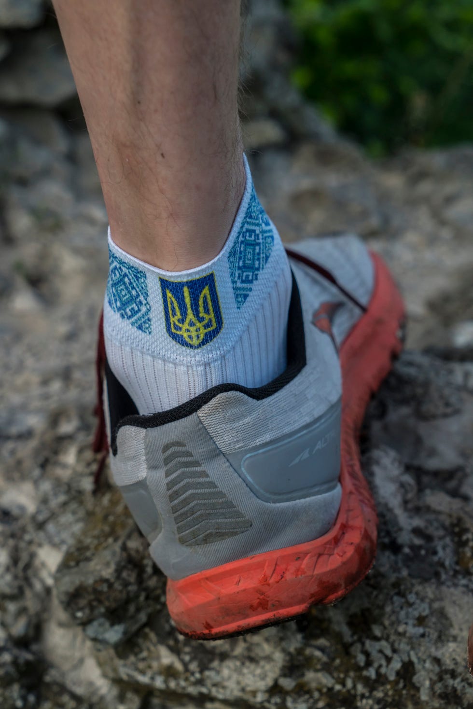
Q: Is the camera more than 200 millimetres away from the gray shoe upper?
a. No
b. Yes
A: b
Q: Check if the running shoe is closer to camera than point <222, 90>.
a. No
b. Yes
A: a
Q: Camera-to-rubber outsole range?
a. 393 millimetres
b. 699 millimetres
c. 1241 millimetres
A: a
